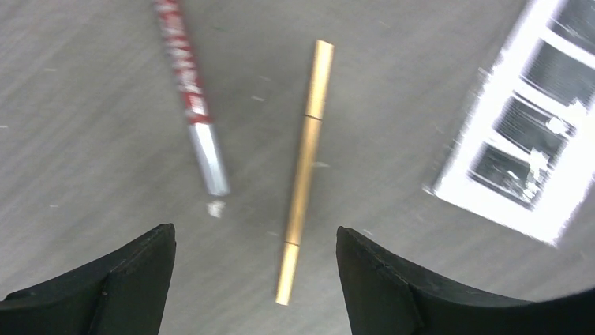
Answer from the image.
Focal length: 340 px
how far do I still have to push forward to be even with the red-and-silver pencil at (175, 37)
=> Around 0.091 m.
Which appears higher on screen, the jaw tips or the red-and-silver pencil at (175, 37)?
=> The red-and-silver pencil at (175, 37).
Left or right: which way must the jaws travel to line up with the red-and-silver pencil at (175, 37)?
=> Left.
